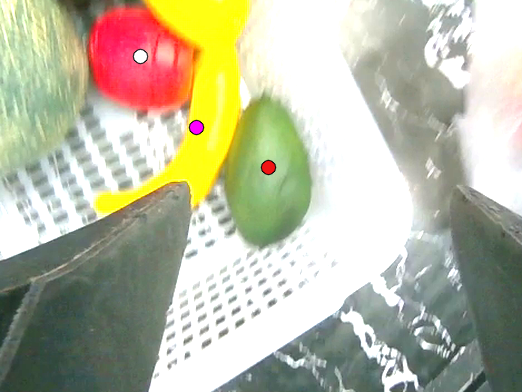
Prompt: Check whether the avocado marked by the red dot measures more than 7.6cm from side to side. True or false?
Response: False

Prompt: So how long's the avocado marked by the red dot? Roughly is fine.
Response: ~9cm

